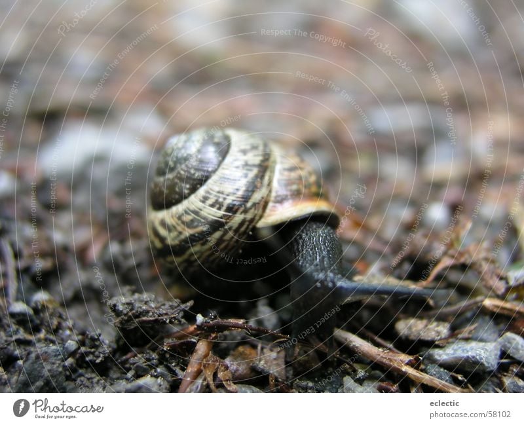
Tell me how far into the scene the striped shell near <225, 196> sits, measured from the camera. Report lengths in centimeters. 7.0 cm.
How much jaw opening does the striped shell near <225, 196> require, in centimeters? 1.8 cm.
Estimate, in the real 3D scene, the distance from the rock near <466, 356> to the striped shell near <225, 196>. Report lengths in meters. 0.029 m.
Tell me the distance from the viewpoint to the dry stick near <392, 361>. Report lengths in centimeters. 6.3 cm.
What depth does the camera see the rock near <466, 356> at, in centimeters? 6.3 cm.
